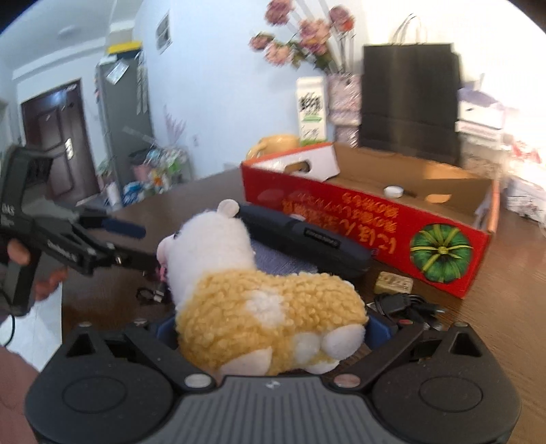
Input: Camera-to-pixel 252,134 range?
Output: Depth: 1138 mm.
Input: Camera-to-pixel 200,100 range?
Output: Depth: 1379 mm.
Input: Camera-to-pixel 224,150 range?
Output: Depth: 1394 mm.
